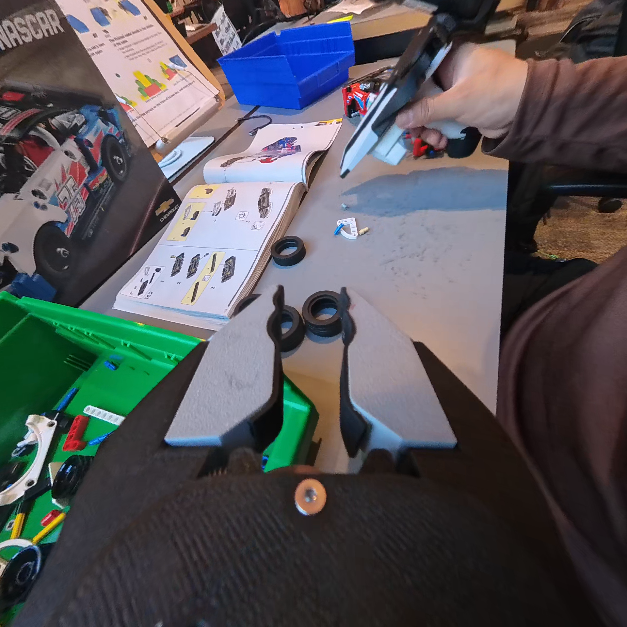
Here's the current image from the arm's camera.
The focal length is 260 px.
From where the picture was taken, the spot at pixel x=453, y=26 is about 243 mm away.
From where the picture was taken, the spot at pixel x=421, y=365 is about 84 mm away.
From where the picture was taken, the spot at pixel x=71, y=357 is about 283 mm away.
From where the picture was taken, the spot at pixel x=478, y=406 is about 71 mm away.
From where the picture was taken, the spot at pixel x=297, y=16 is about 871 mm away.
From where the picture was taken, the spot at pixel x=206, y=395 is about 74 mm away.
